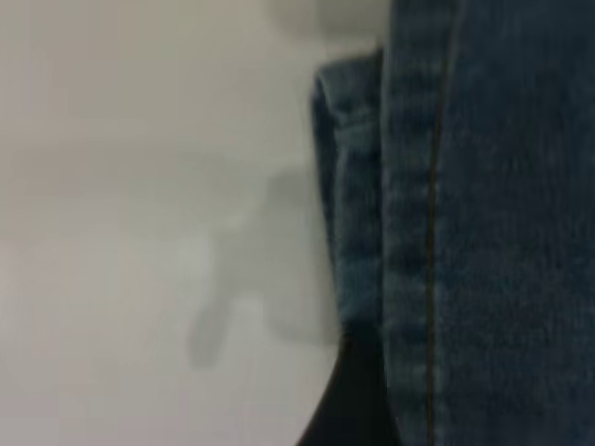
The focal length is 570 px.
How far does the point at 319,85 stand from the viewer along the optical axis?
0.527 feet

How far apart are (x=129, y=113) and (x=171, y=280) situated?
51 mm

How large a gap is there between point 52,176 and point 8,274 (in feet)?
0.11

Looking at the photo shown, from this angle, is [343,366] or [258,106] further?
[258,106]

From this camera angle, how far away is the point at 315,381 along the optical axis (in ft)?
0.57

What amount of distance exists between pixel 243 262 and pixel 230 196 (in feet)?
0.07

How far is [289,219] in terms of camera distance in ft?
0.55

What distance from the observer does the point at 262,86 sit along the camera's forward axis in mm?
163

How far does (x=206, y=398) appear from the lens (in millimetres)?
178

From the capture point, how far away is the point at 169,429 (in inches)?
7.10

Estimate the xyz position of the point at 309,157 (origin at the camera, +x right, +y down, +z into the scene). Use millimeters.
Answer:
(3, -19, 164)

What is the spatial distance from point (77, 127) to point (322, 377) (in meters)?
0.10

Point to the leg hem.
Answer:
[363, 185]

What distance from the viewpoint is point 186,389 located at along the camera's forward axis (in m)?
0.18

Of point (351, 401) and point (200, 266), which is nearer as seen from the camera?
point (351, 401)

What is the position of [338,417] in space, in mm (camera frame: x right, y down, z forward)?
(6, 30, 87)

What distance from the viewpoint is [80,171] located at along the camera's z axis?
17.1cm
